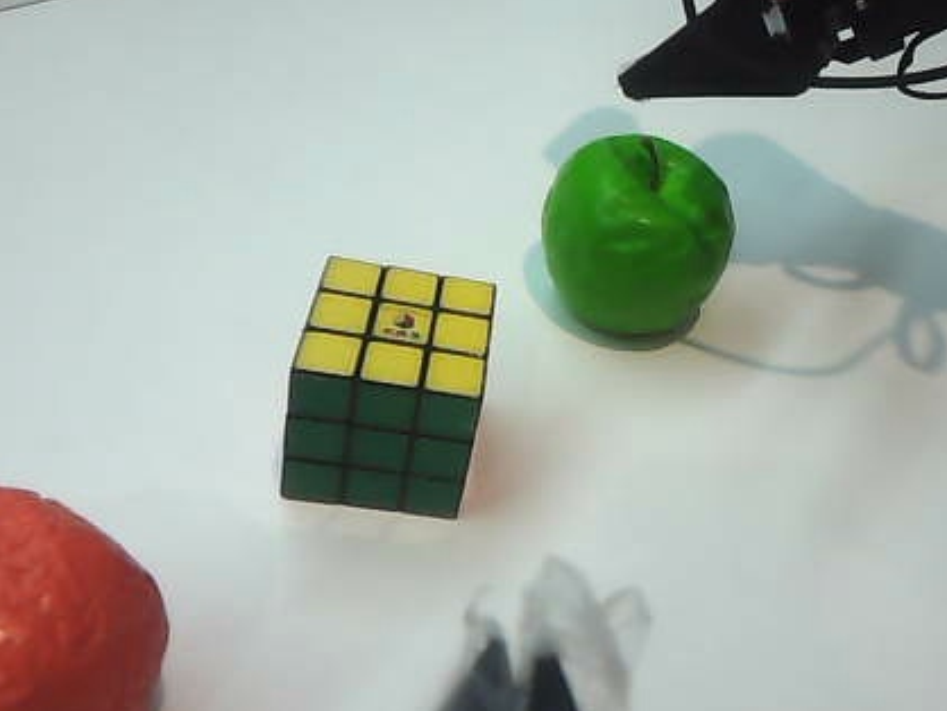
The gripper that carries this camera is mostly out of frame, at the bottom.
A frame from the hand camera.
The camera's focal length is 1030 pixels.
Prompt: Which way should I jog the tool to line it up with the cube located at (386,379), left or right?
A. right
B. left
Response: B.

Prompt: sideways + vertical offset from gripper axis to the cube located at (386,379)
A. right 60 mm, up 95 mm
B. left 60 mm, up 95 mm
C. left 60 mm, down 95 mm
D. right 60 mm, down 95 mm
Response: C.

